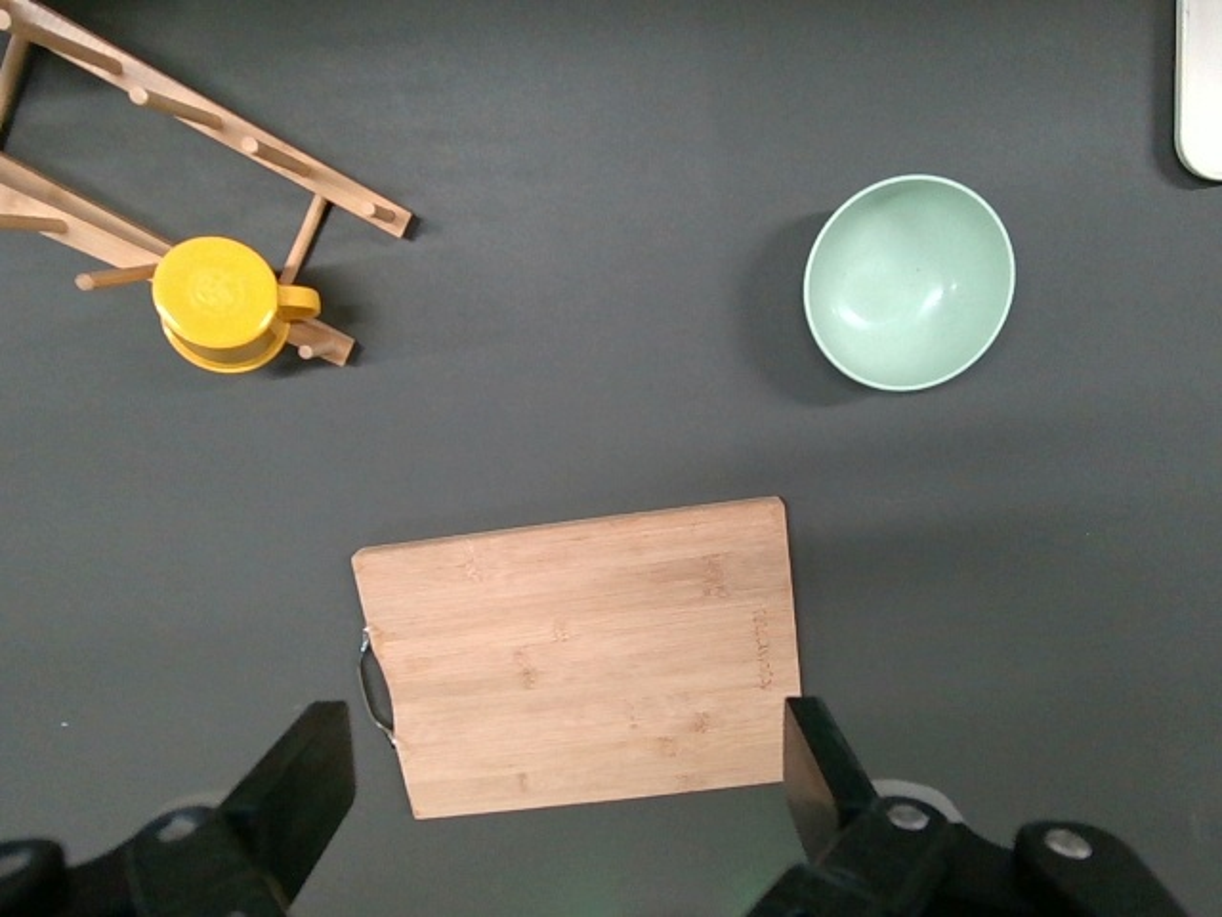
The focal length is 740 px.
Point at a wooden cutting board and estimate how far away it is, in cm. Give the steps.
Pixel: (596, 660)
Edge pixels: (388, 685), (794, 637)
Size in the image = sqrt((794 - 388)^2 + (685 - 637)^2) = 409 px
True size: about 32.4 cm
Depth = focal length * true size / size in the image = 740 * 32.4 / 409 = 58.6 cm
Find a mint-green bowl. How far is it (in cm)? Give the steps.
Pixel: (909, 268)
Edge pixels: (909, 176), (909, 388)
Size in the image = 388 - 176 = 212 px
True size: about 13.7 cm
Depth = focal length * true size / size in the image = 740 * 13.7 / 212 = 47.8 cm
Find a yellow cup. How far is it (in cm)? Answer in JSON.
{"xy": [226, 314], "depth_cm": 43.6}
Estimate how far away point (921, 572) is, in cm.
57.5
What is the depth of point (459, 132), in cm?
50.8
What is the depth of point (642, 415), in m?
0.55
